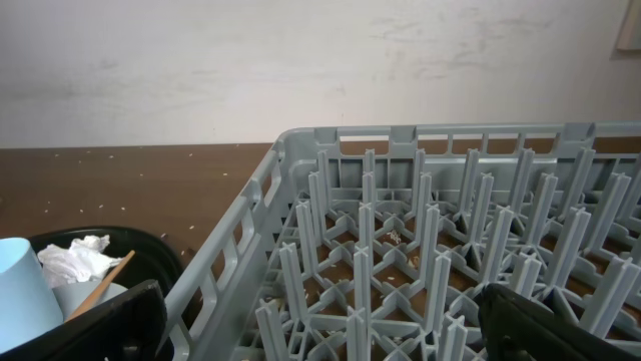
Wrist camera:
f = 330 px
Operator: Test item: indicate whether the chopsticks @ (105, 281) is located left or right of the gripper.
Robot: Left.
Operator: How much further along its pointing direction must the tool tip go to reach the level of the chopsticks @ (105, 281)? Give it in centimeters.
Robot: Approximately 17.1 centimeters.
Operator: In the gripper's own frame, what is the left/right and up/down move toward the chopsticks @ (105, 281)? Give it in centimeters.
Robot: Left by 20.8 centimeters / down by 14.9 centimeters.
